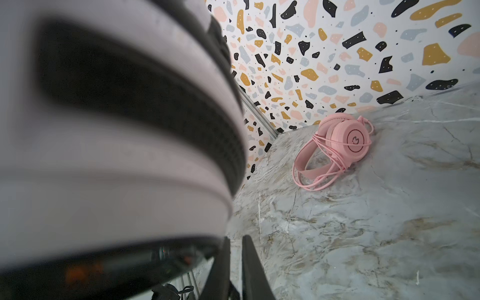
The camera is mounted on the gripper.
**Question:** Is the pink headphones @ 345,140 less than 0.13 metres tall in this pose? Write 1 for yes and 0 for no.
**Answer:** 1

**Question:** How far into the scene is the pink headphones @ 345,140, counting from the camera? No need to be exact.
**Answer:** 0.40 metres

